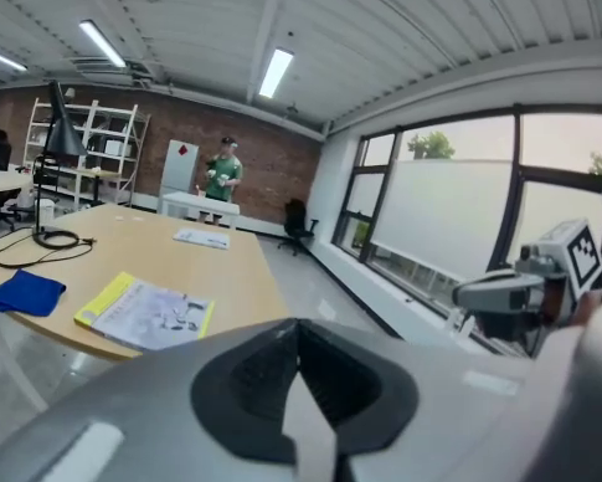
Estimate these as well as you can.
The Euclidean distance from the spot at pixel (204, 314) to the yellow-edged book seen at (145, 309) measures 0.13 m.
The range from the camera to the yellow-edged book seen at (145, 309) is 0.32 m.
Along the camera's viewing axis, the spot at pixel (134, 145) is 2.51 m out.
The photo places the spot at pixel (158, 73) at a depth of 2.01 m.
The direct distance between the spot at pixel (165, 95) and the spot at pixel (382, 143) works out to 4.09 m.
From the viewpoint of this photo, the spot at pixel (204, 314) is 0.38 m away.
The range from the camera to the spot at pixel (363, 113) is 2.46 m.
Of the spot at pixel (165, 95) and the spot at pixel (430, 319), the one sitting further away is the spot at pixel (165, 95).
